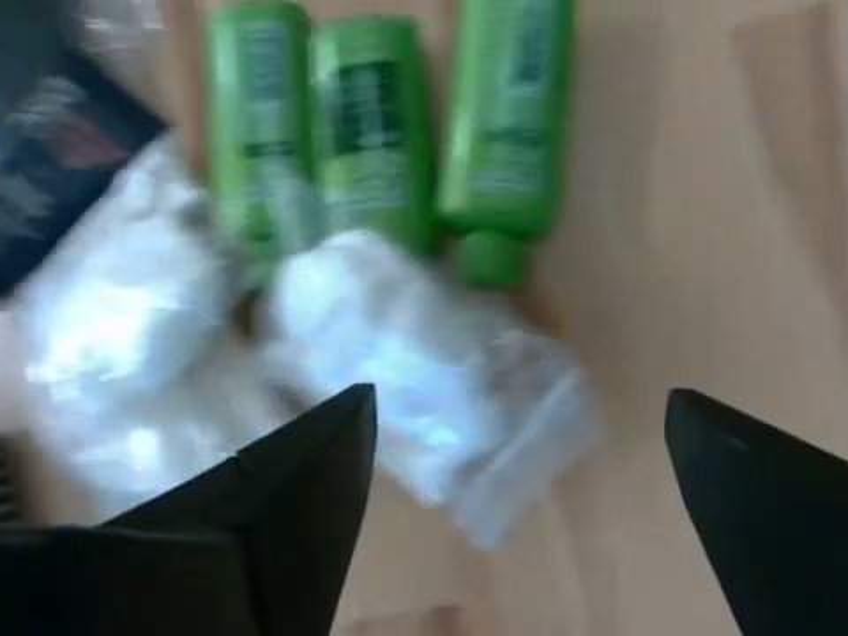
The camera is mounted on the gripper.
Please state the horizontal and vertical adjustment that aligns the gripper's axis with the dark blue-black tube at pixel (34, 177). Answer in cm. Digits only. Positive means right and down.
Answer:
-17.0, -3.5
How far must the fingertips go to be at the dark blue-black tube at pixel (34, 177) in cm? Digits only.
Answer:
20.8
